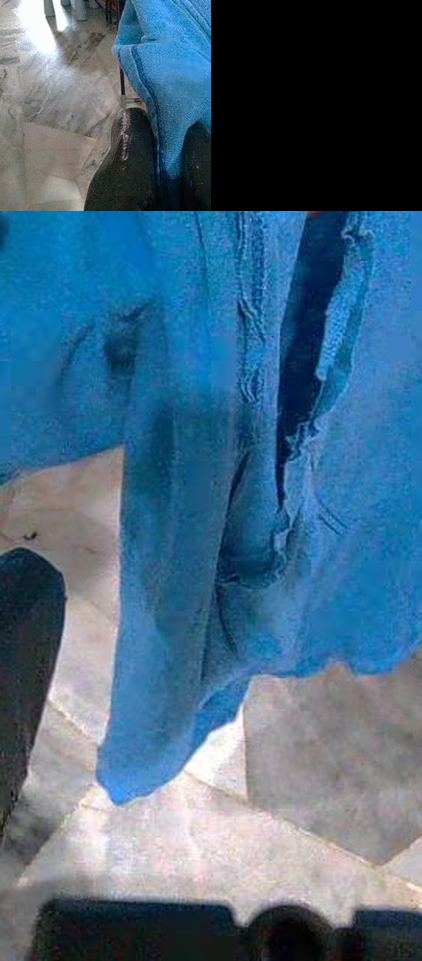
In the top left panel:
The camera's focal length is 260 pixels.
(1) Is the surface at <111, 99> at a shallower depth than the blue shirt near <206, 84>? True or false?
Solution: False.
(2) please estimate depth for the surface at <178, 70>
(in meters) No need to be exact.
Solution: The depth is 0.08 m.
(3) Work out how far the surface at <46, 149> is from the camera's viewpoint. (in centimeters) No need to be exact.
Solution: Its depth is about 107 cm.
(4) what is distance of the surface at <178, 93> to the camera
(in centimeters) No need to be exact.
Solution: Its depth is about 7 cm.
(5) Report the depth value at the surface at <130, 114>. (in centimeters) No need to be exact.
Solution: Close to 8 cm.
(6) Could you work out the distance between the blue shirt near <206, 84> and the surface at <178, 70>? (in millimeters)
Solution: I get 11 mm.
